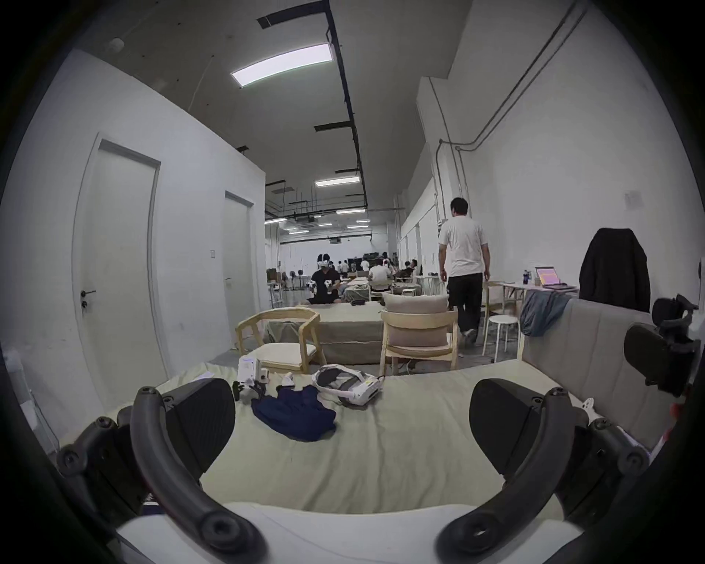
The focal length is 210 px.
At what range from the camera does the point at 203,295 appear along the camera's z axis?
6.854 feet

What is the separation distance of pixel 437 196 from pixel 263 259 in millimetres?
3750

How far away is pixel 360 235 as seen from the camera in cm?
788.3

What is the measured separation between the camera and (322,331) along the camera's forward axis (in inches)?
79.23

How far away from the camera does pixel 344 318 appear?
83.40 inches

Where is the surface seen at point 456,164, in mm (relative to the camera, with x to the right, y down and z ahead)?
(1914, -2193, 3160)

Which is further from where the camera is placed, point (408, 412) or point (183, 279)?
point (183, 279)

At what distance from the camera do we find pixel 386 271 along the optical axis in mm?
4791

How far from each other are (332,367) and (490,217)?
3.61 metres

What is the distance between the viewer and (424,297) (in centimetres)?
121.0

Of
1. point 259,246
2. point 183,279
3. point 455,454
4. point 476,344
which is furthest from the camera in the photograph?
point 259,246

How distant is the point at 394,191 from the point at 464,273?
7632mm

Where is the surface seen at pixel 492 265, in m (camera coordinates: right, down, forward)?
(2.464, -0.308, 3.137)

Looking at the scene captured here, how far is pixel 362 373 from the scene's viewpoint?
0.85 metres

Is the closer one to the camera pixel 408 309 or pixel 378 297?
pixel 408 309

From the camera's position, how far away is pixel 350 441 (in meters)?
0.53

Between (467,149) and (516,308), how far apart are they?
3.00 m

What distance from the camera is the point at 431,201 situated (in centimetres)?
448.7

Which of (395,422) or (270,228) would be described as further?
(270,228)

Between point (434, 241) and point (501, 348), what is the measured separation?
125.15 inches

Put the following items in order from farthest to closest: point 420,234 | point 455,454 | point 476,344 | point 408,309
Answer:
point 420,234 → point 476,344 → point 408,309 → point 455,454

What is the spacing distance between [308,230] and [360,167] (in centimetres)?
373.7

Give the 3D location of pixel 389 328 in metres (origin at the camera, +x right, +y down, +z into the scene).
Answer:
(0.251, 0.314, 1.410)
